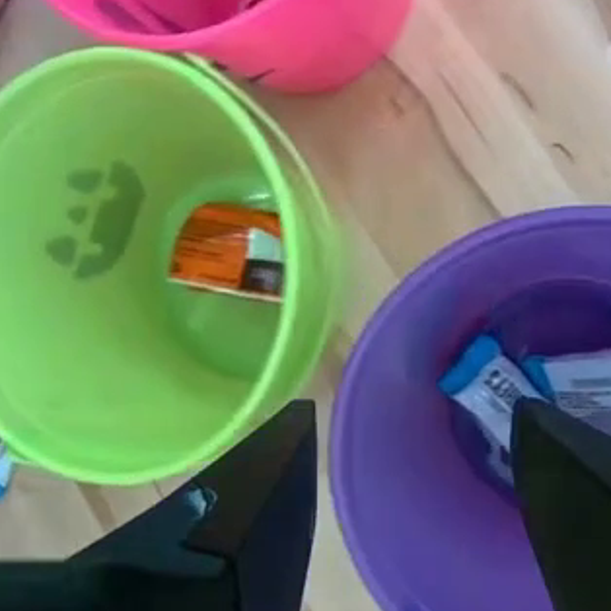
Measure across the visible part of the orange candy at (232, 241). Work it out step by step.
Actual size ≈ 4.2 cm
Edges: (224, 291), (239, 205)
Size in pixels = √((239 − 224)² + (291 − 205)²) = 87 px
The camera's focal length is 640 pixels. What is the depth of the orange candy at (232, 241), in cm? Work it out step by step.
Depth = focal length × actual size ÷ size in pixels = 640 × 4.2 ÷ 87 = 30.9 cm
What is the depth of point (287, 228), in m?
0.194
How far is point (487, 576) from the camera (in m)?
0.232
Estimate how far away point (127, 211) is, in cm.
30.5
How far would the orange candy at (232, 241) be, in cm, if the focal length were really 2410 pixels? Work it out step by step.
Depth = focal length × actual size ÷ size in pixels = 2410 × 4.2 ÷ 87 = 116.3 cm
